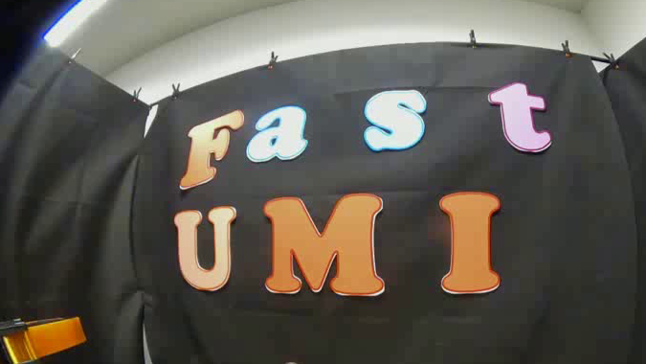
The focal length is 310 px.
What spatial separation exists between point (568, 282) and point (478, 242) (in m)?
0.302

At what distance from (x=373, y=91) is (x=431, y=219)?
50.4cm

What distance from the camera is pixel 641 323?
412 mm

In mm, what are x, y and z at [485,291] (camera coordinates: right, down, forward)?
(419, 319, 664)

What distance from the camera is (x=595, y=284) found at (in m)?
0.553

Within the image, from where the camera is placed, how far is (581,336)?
0.518 meters

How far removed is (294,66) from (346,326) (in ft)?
3.330

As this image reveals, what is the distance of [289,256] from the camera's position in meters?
0.860

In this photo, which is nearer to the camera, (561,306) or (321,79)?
(561,306)

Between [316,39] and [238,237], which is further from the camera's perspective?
[316,39]

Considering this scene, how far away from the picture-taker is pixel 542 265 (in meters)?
0.632

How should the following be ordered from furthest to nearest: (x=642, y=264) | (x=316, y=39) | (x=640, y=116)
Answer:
(x=316, y=39) → (x=640, y=116) → (x=642, y=264)

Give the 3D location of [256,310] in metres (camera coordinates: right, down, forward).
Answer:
(-0.224, 0.422, 0.847)

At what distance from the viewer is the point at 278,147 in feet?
3.224

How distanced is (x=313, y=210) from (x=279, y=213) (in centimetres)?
10.6

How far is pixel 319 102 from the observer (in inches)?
39.11

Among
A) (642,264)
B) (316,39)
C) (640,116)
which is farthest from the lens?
(316,39)

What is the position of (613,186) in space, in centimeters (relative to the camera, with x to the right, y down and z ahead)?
(85.8, -4.6, 61.8)

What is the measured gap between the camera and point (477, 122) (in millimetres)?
815

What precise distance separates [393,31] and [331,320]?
1189 millimetres

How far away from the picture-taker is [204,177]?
40.86 inches

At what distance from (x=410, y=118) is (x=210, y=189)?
0.699 meters

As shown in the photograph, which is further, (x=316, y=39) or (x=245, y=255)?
(x=316, y=39)
